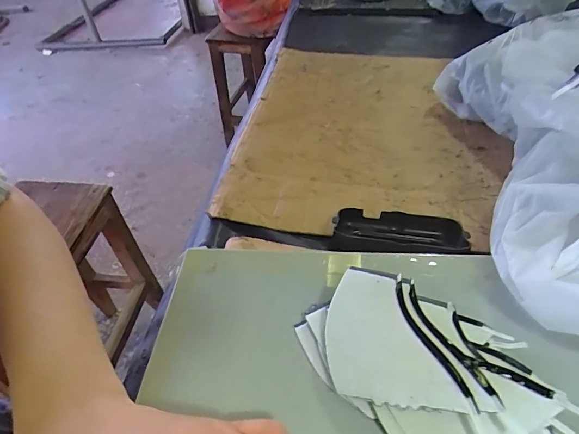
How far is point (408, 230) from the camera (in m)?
0.348
